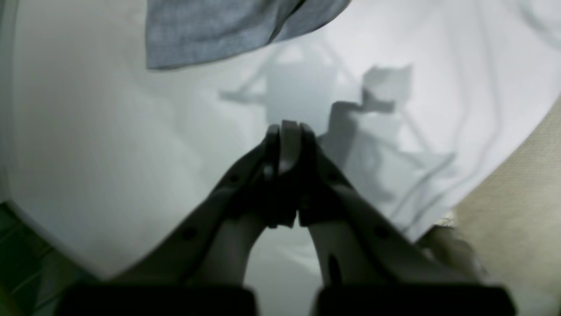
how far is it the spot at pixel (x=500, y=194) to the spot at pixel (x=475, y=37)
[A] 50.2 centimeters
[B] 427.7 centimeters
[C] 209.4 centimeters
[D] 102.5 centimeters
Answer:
D
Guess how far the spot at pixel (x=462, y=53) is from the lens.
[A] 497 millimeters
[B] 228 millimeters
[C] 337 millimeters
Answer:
B
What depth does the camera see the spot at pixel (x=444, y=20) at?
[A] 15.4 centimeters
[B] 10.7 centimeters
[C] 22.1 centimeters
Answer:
C
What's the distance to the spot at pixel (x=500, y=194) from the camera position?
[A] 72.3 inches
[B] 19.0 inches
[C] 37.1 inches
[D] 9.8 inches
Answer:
C
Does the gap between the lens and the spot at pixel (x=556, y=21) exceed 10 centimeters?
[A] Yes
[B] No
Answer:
A
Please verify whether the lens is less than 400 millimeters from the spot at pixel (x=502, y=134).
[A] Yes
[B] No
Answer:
A
